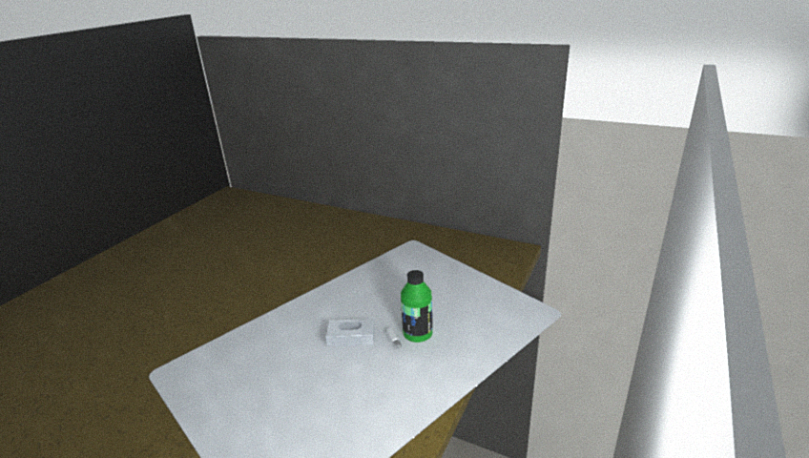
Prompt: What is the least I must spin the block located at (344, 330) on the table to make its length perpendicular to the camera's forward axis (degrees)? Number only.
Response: 0

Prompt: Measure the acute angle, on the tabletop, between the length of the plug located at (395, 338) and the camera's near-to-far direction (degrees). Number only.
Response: 19

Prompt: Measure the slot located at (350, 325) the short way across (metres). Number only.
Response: 0.024

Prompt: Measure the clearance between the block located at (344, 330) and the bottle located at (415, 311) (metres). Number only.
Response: 0.055

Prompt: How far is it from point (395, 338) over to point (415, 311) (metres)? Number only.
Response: 0.071

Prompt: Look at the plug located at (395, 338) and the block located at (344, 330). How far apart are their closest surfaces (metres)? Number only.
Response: 0.023

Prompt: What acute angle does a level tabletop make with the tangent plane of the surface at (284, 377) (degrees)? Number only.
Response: 0

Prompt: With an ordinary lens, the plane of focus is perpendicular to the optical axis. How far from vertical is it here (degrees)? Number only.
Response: 29

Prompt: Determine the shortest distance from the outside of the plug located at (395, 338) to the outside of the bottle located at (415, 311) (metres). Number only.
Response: 0.015

